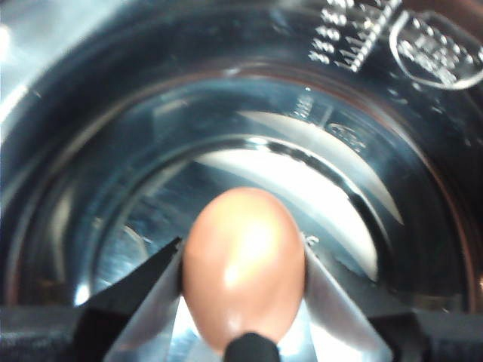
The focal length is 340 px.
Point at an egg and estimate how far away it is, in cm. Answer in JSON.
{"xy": [244, 256], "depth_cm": 10.1}
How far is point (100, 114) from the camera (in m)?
0.14
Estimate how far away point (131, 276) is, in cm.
9.5
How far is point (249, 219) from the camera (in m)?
0.11
